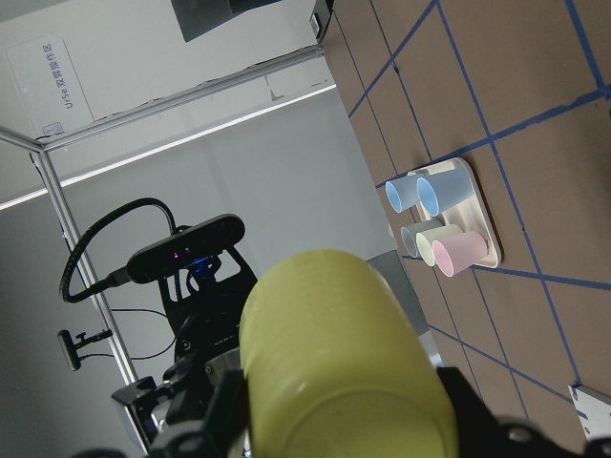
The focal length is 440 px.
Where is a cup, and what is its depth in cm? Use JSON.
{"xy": [459, 252], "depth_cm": 84.7}
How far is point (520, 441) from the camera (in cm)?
10.4
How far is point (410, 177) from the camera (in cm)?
99.3
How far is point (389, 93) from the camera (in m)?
1.02
